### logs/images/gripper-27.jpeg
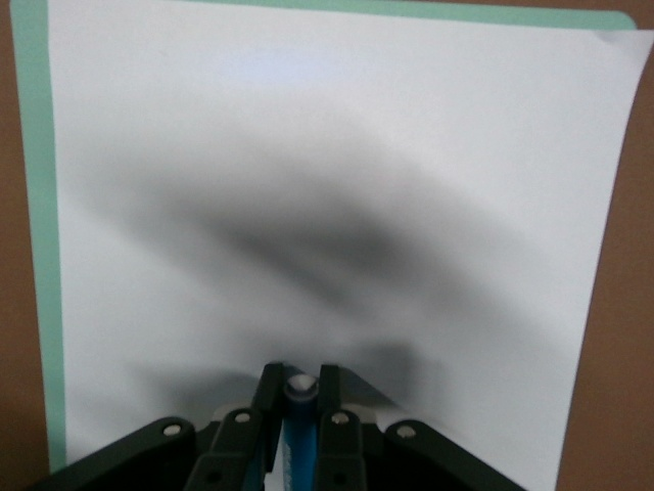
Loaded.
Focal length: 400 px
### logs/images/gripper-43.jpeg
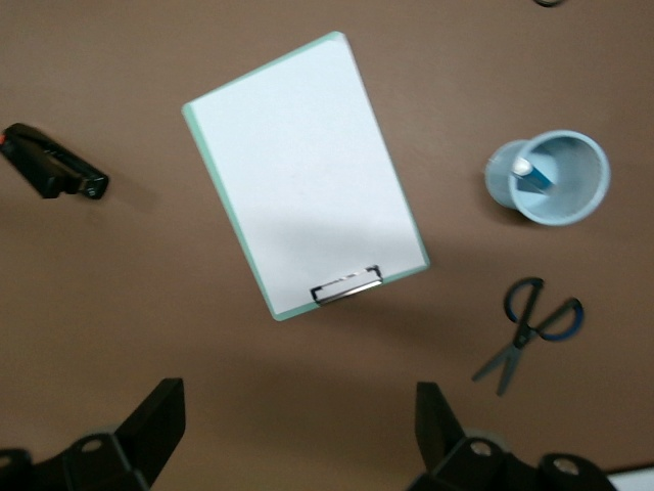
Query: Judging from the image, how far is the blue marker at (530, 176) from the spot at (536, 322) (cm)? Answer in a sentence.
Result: That's roughly 20.6 centimetres.
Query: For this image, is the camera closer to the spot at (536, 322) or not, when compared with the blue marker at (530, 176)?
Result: No
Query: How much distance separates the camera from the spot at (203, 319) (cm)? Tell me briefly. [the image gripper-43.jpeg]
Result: Close to 55.7 centimetres.
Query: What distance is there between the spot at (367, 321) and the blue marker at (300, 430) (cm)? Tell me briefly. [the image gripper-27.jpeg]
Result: Best guess: 4.9 centimetres.
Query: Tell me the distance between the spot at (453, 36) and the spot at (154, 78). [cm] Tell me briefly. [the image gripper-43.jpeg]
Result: Around 37.2 centimetres, point to point.
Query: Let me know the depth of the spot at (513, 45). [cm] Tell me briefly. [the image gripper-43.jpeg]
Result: Around 44.6 centimetres.
